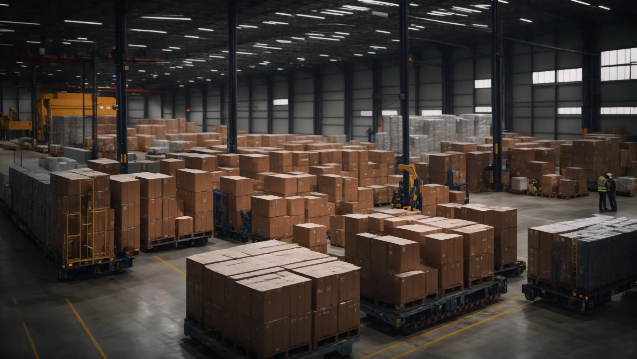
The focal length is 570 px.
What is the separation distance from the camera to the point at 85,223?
37.5 feet

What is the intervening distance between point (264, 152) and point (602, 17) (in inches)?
682

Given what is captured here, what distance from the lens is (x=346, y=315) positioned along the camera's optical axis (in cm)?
765

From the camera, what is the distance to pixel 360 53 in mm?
37062

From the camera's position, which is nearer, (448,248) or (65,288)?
(448,248)

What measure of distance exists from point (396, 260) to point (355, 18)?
18839 millimetres

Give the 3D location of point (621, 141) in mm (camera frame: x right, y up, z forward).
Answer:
(13413, 1688, 25094)

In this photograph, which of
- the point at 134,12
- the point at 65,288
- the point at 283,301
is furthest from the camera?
the point at 134,12

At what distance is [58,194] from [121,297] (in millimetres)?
2720

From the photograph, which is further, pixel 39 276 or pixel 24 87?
pixel 24 87

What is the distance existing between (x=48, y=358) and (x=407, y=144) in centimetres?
1206

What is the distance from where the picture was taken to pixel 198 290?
8.13 metres

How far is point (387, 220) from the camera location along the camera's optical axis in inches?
405

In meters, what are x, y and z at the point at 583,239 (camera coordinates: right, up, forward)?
(4.35, -0.98, 9.31)

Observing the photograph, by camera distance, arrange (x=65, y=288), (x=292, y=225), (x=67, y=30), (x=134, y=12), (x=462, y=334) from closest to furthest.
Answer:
(x=462, y=334)
(x=65, y=288)
(x=292, y=225)
(x=134, y=12)
(x=67, y=30)

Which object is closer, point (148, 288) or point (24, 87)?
point (148, 288)

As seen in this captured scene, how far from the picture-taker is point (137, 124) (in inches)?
1581

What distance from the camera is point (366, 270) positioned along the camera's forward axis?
30.1 feet

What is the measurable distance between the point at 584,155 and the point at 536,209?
546 centimetres

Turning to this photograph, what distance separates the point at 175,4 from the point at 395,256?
1628cm

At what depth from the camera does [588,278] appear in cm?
919

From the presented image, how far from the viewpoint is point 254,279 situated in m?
7.31

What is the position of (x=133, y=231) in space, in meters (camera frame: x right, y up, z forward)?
(-4.13, -1.16, 12.63)
